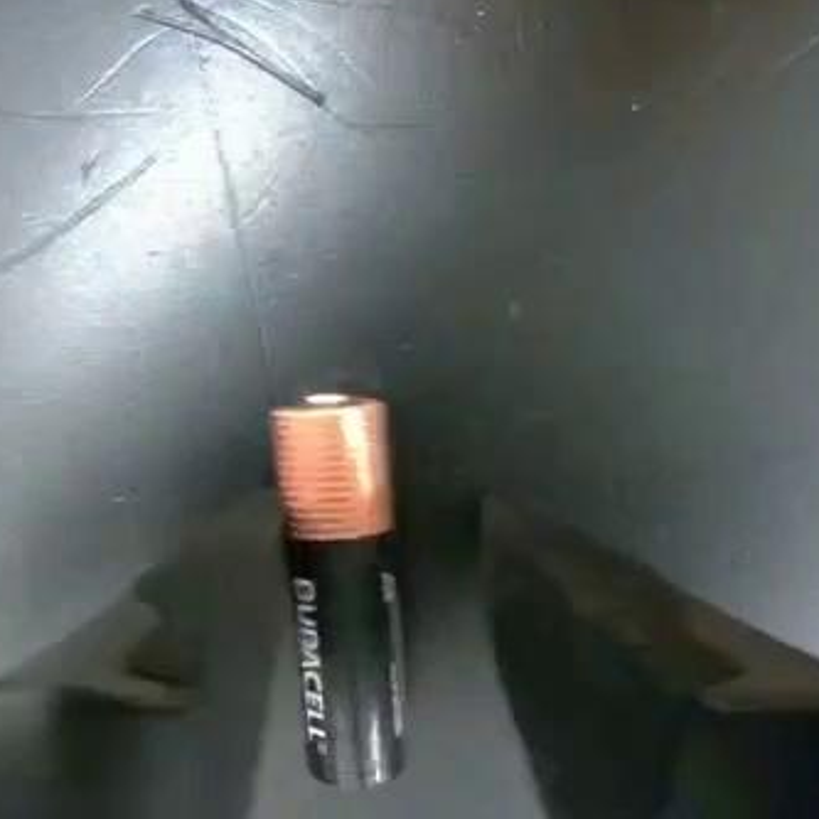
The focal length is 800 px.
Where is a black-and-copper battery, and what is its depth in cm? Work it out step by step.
Pixel: (328, 429)
Opposite edges: (291, 595), (396, 585)
Span in the image = sqrt((396 - 291)^2 + (595 - 585)^2) = 105 px
Actual span: about 1.3 cm
Distance from the camera = focal length * actual span / span in the image = 800 * 1.3 / 105 = 9.9 cm
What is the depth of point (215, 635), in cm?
6.6
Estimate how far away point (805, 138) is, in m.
0.089
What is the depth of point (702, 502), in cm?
9.5
